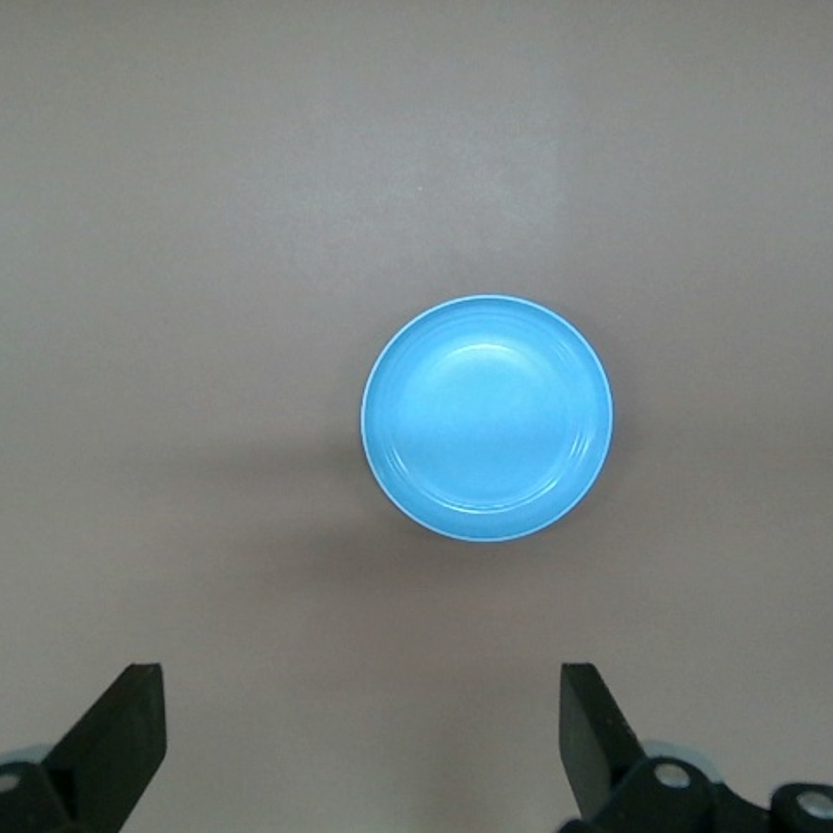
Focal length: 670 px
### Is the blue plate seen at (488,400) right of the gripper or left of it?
right

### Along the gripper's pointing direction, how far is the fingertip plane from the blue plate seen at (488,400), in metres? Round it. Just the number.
0.39

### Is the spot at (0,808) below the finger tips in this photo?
yes

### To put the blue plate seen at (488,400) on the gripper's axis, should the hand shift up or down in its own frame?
up

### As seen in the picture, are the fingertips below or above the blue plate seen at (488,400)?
below

